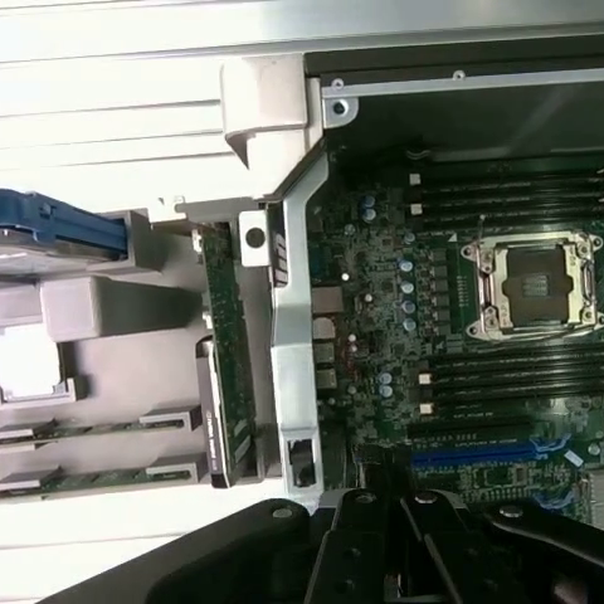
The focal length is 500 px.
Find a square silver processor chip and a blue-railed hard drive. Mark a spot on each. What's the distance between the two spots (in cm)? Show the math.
Square silver processor chip: at (536, 292), depth ≈ 35.4 cm
Blue-railed hard drive: at (14, 233), depth ≈ 22.9 cm
Difference across the image ≈ 28.9 cm
Depth difference = 35.4 - 22.9 = 12.5 cm
Total distance = √(difference across the image² + depth difference²) = √(28.9² + 12.5²) = 31.5 cm
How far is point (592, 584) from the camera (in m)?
0.085
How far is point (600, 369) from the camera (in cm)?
35.5
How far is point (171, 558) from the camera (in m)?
0.083
